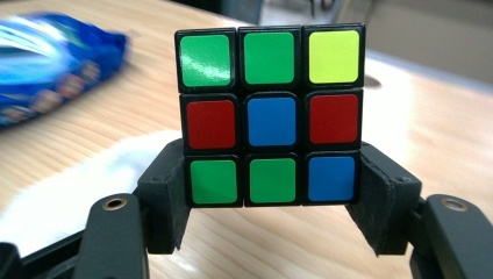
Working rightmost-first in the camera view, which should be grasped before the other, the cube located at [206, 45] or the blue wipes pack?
the cube
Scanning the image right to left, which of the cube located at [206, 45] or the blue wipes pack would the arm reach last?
the blue wipes pack
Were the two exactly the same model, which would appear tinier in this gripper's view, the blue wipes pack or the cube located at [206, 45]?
the blue wipes pack
